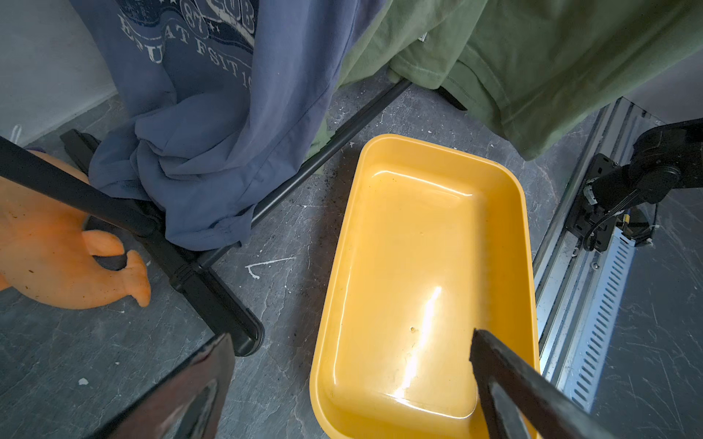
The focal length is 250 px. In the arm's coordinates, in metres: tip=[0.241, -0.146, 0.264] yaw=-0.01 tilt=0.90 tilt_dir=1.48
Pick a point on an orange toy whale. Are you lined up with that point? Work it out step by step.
Orange toy whale: pixel (81, 287)
Going straight down, the gripper lands at: (332, 335)
Error right in the picture ≈ -0.279 m
Error up in the picture ≈ 0.046 m
Picture right, in the arm's axes = (cos(yaw), sin(yaw)) = (cos(-0.01), sin(-0.01)) = (1.000, -0.010)
Picture up, in the arm's axes = (-sin(yaw), cos(yaw)) = (0.010, 1.000)
Move = error right × picture right + error up × picture up = -0.279 × (1.000, -0.010) + 0.046 × (0.010, 1.000) = (-0.279, 0.049) m
Target = tip + move = (0.241, -0.146) + (-0.279, 0.049) = (-0.038, -0.097) m
Distance to move = √((-0.279)² + 0.049²) = 0.283 m
Lined up (within 0.02 m)? 0.283 ≥ 0.02, so no
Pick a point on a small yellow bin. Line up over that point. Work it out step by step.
Small yellow bin: pixel (433, 266)
Going straight down, the gripper lands at: (332, 335)
Error right in the picture ≈ 0.149 m
Error up in the picture ≈ 0.088 m
Picture right, in the arm's axes = (cos(yaw), sin(yaw)) = (cos(-0.01), sin(-0.01)) = (1.000, -0.010)
Picture up, in the arm's axes = (-sin(yaw), cos(yaw)) = (0.010, 1.000)
Move = error right × picture right + error up × picture up = 0.149 × (1.000, -0.010) + 0.088 × (0.010, 1.000) = (0.150, 0.087) m
Target = tip + move = (0.241, -0.146) + (0.150, 0.087) = (0.391, -0.059) m
Distance to move = √(0.150² + 0.087²) = 0.173 m
Lined up to begin with (within 0.02 m)? 0.173 ≥ 0.02, so no
